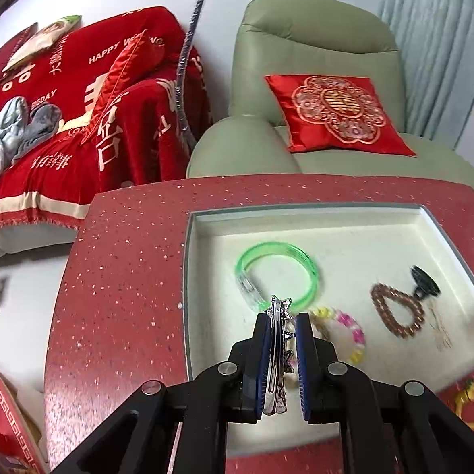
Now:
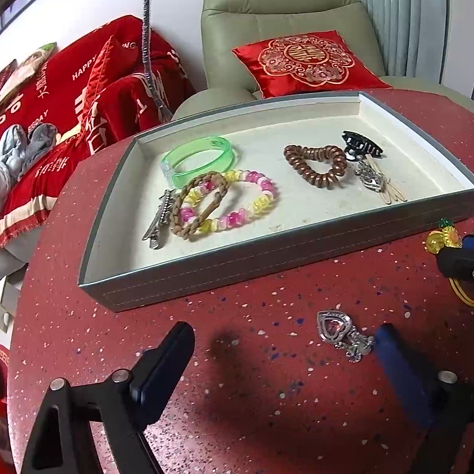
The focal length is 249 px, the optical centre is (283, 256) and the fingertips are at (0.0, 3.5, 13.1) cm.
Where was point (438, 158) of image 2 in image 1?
out of view
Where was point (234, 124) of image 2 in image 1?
[302, 221]
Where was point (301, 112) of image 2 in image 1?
[365, 218]
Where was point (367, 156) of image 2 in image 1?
[429, 297]
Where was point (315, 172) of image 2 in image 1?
[397, 322]
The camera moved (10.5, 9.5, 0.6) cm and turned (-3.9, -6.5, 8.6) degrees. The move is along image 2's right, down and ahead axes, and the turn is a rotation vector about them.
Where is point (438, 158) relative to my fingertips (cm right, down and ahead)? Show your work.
Match in image 1: out of view, so can't triangulate
Estimated depth ≈ 18.1 cm
Right of the camera ≈ 14.1 cm
Down from the camera ≈ -8.9 cm
From the fingertips = (right, down, depth) − fingertips = (14.1, -8.9, 18.1) − (0.0, 3.5, 13.1) = (14.1, -12.4, 5.0) cm
Between the fingers? no
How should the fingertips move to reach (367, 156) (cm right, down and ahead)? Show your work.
Match in image 1: (429, 297)
Lens distortion: too large to triangulate
Estimated depth ≈ 20.0 cm
Right of the camera ≈ 7.4 cm
Down from the camera ≈ -8.9 cm
From the fingertips = (right, down, depth) − fingertips = (7.4, -8.9, 20.0) − (0.0, 3.5, 13.1) = (7.4, -12.4, 6.9) cm
Between the fingers? no
